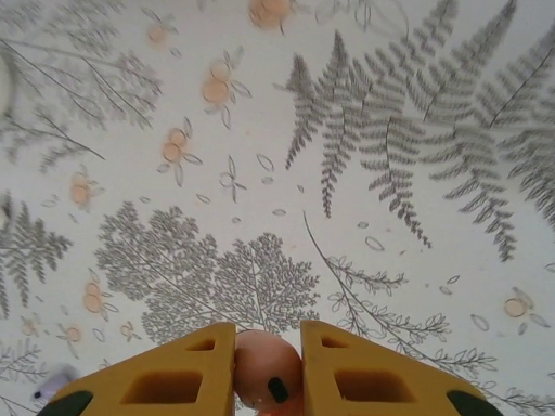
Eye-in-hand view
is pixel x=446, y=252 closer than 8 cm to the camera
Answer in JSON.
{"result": false}

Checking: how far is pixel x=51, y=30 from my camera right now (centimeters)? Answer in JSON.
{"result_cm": 22.0}

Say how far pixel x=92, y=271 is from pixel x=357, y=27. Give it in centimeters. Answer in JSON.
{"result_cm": 18.1}

